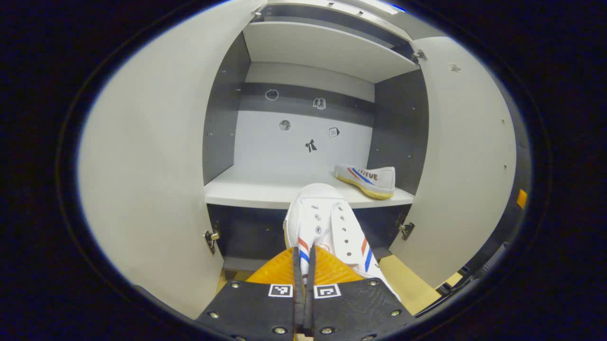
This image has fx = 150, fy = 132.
The distance from the camera to the spot at pixel (286, 278) is 7.9 centimeters.
The spot at pixel (315, 273) sits 8.5 centimeters from the camera.
Relative to the camera, the spot at pixel (278, 279) sits at a depth of 7.8 centimeters.
The spot at pixel (291, 281) sits 7.6 centimeters from the camera.
